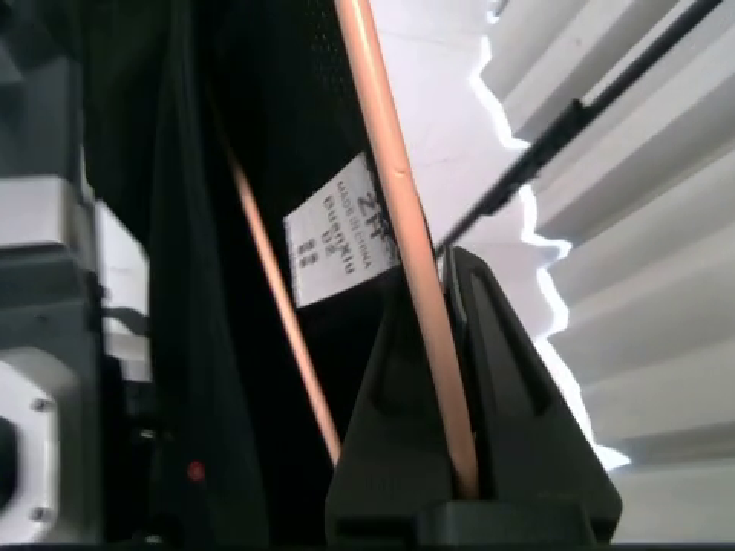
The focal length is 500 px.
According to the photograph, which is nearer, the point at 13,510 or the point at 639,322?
the point at 13,510

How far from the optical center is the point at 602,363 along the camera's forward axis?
1180 mm

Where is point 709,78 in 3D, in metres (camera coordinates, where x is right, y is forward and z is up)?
(0.672, 0.923, 0.387)

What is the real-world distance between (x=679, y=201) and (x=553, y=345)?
19.73 inches

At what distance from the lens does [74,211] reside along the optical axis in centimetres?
35.6

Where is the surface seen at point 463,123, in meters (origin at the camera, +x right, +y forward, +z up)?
(0.302, 1.542, 0.479)

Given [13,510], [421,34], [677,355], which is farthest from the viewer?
[421,34]

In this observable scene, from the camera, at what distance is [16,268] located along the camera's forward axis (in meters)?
0.337

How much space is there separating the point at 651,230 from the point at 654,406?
386 millimetres

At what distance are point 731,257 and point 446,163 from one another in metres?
0.797

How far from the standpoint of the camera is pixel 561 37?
1.296 metres

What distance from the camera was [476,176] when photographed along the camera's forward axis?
4.847 ft

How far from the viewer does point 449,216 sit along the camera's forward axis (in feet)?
4.586

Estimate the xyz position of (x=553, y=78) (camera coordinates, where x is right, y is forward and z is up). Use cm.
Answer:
(51.6, 133.9, 54.6)

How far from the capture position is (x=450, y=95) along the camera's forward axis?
5.158 feet

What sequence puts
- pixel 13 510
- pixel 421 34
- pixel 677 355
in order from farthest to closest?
pixel 421 34
pixel 677 355
pixel 13 510

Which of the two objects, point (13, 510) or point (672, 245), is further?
point (672, 245)

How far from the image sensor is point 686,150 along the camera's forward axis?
0.984 metres

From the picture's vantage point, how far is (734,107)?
885mm

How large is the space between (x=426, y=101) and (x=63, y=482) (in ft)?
4.766

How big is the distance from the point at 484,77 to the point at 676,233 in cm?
86.8

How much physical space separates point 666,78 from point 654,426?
749 millimetres
